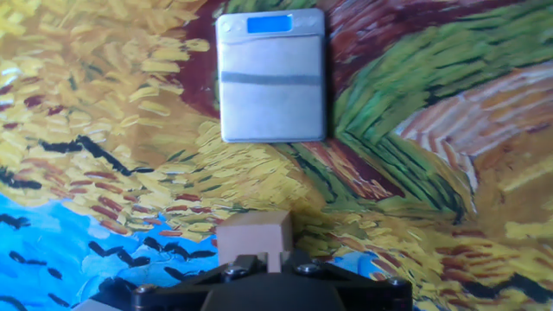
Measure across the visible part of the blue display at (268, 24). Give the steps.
True size ≈ 4.2 cm
Edges: (247, 25), (291, 23)
Apparent size = √((291 − 247)² + (25 − 23)²) = 44 px
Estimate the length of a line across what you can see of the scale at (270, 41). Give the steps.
True size ≈ 10.1 cm
Edges: (218, 79), (324, 74)
Apparent size = √((324 − 218)² + (79 − 74)²) = 106 px
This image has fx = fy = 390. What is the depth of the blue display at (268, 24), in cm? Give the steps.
Depth = focal length × true size ÷ apparent size = 390 × 4.2 ÷ 44 = 37.2 cm
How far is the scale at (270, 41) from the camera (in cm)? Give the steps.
Depth = focal length × true size ÷ apparent size = 390 × 10.1 ÷ 106 = 37.2 cm
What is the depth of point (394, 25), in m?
0.36
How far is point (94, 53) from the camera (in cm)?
40.5
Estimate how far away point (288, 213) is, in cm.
37.0
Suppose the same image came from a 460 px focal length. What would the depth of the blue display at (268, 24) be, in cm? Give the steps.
Depth = focal length × true size ÷ apparent size = 460 × 4.2 ÷ 44 = 43.9 cm
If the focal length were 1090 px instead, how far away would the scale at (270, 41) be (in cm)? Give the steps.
Depth = focal length × true size ÷ apparent size = 1090 × 10.1 ÷ 106 = 103.9 cm
